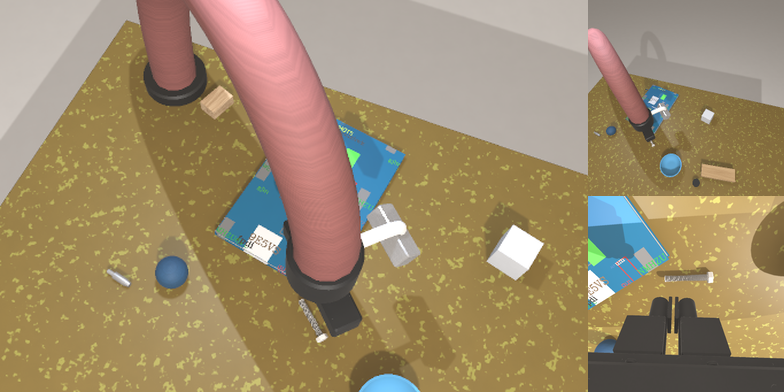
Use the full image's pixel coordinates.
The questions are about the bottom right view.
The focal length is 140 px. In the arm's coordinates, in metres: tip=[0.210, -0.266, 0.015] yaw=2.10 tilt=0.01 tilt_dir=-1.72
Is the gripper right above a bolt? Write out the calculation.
Bolt: at (691, 277)
Going straight down, the gripper lands at: (675, 268)
Offset right in the picture ~ 0.020 m
Offset up in the picture ~ -0.008 m
Picture right, in the arm's axes = (cos(yaw), sin(yaw)) = (cos(2.10), sin(2.10)) = (-0.505, 0.863)
Picture up, in the arm's axes = (-sin(yaw), cos(yaw)) = (-0.863, -0.505)
Move = offset right * picture right + offset up * picture up = 0.020 * (-0.505, 0.863) + (-0.008) * (-0.863, -0.505) = (-0.003, 0.021) m
New position = tip + move = (0.210, -0.266) + (-0.003, 0.021) = (0.207, -0.245) m
Length of the move = sqrt((-0.003)**2 + 0.021**2) = 0.021 m
Lined up (within 0.02 m)? 0.021 >= 0.02, so no
